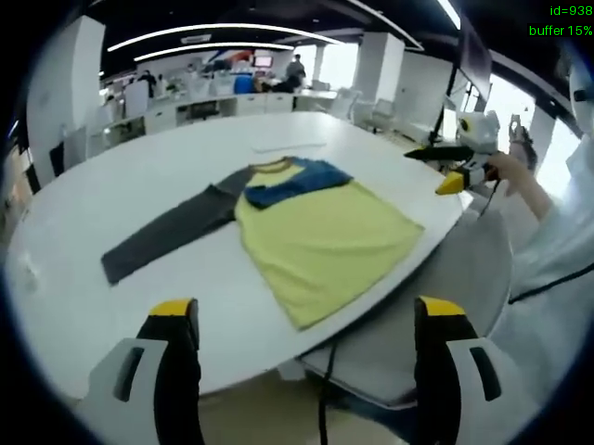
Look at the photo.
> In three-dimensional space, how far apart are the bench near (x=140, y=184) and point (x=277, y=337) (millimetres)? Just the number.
554
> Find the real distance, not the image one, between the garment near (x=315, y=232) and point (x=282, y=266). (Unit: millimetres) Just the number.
101
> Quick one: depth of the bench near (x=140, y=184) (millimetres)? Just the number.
424
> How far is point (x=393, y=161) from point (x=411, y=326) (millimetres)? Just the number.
674
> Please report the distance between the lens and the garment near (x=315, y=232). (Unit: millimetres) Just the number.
374
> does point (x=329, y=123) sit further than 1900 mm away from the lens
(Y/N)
N.
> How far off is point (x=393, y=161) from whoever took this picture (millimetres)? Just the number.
739
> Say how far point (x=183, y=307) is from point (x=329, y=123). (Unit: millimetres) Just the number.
1193
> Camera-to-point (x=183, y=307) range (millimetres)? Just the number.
80
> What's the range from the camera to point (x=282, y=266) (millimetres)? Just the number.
304
